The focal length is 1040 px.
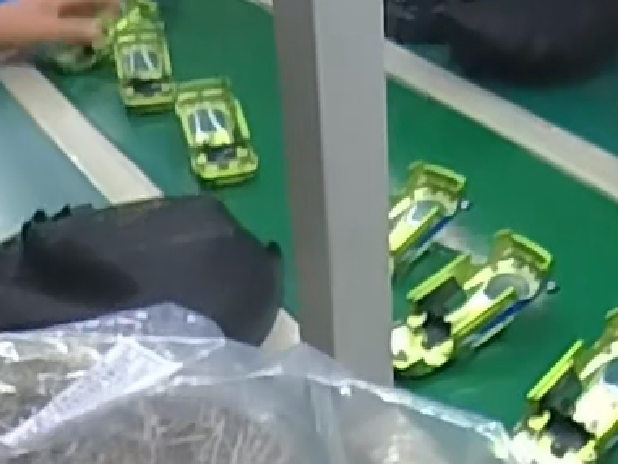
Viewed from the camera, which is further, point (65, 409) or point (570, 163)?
point (570, 163)

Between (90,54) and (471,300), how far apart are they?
25.28 inches

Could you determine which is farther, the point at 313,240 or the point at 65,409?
the point at 313,240

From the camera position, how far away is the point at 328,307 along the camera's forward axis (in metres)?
0.562

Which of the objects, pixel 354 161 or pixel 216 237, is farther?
pixel 216 237

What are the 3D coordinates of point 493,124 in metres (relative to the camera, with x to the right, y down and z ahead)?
(0.174, -0.102, 0.963)

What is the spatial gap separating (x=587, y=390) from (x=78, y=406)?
0.314 m

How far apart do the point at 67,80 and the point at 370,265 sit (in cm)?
70.3

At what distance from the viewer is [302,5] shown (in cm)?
48.6

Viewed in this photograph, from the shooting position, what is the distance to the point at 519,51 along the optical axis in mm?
1001

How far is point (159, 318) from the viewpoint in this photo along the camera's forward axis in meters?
0.610

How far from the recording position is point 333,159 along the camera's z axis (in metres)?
0.522

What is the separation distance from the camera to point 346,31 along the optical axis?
0.493 metres

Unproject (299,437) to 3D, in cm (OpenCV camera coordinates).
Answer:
(-0.5, 10.8, 55.0)

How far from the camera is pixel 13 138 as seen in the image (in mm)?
1231

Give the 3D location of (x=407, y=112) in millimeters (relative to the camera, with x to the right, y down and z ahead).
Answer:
(107, -129, 1114)

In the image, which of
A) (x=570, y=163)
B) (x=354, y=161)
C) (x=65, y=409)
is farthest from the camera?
(x=570, y=163)

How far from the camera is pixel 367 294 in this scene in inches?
22.13

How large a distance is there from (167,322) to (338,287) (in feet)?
0.368

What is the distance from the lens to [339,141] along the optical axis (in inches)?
20.42

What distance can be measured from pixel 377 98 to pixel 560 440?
23.0 cm

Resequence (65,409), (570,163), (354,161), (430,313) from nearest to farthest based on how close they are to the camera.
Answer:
(65,409), (354,161), (430,313), (570,163)

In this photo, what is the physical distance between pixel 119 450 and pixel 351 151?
0.604 feet
